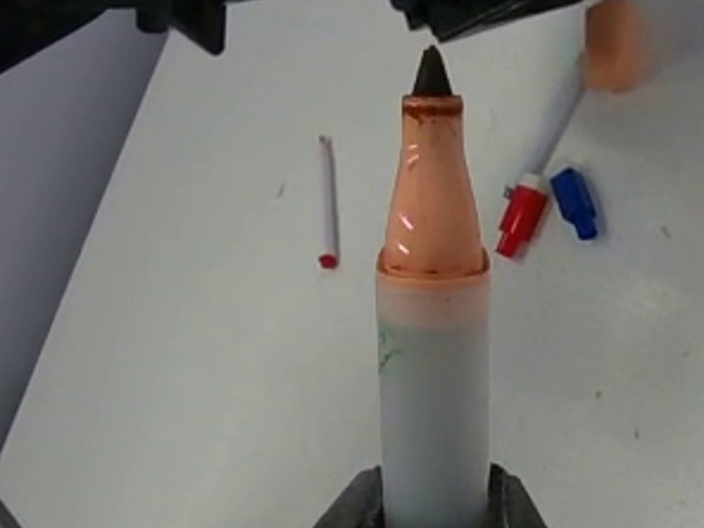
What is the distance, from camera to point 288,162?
1.994 ft

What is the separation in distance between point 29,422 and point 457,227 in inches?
28.23

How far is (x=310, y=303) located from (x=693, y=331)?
0.245 meters

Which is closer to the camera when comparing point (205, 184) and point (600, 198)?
point (600, 198)

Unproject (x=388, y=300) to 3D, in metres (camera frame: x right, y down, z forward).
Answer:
(0.005, 0.005, 0.116)

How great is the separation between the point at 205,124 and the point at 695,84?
386mm

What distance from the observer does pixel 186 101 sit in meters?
0.723

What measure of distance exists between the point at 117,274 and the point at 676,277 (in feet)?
1.516

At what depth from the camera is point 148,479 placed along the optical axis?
0.622m

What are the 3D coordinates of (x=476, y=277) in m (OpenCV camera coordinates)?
(0.015, 0.002, 0.114)

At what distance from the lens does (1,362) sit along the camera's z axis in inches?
32.01

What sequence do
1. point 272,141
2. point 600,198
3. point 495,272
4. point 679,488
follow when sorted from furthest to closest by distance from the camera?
1. point 272,141
2. point 495,272
3. point 600,198
4. point 679,488

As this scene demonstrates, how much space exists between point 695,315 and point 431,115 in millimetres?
291

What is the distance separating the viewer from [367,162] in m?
0.552

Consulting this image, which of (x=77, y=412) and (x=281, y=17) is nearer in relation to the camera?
(x=281, y=17)

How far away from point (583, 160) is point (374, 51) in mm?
185

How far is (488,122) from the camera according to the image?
1.605 ft

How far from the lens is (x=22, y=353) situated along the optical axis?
32.38 inches

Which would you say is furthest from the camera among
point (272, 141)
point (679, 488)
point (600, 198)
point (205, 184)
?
point (205, 184)

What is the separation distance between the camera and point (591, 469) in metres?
0.383

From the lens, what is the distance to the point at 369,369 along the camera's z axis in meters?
0.499

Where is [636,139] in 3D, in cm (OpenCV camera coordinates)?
(12.8, -5.6, 41.8)

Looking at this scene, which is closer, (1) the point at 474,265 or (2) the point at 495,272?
(1) the point at 474,265
